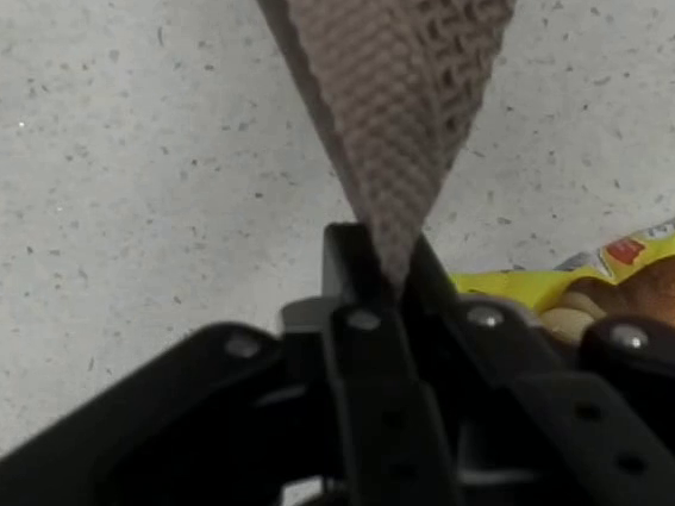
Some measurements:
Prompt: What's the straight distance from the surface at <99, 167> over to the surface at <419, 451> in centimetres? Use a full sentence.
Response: The surface at <99, 167> and the surface at <419, 451> sit about 19.2 cm from each other.

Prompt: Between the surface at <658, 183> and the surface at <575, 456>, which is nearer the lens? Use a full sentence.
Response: Between the surface at <575, 456> and the surface at <658, 183>, the one closer to the camera is the surface at <575, 456>.

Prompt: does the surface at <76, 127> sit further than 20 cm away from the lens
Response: yes

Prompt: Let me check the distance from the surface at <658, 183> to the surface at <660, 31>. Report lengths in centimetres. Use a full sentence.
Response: The 3D distance between the surface at <658, 183> and the surface at <660, 31> comes to 5.0 cm.

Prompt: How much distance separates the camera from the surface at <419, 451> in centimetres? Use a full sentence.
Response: From the look of it, the surface at <419, 451> is 9.3 cm from the camera.

